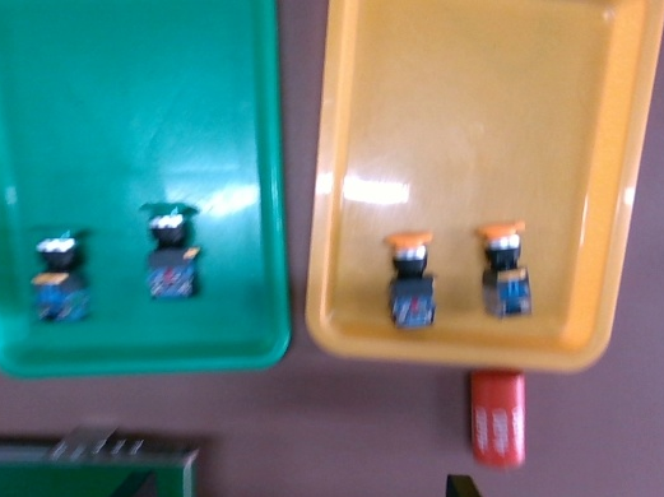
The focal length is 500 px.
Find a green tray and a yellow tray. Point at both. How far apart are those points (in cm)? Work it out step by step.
Green tray: pixel (98, 108), depth ≈ 40.4 cm
Yellow tray: pixel (472, 114), depth ≈ 41.7 cm
Difference in the image plane ≈ 31.2 cm
Depth difference = 41.7 − 40.4 = 1.3 cm
Straight-line distance = √(difference in the image plane² + depth difference²) = √(31.2² + 1.3²) = 31.2 cm
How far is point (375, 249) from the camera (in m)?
0.43
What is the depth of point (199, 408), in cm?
44.6
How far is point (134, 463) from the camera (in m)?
0.38
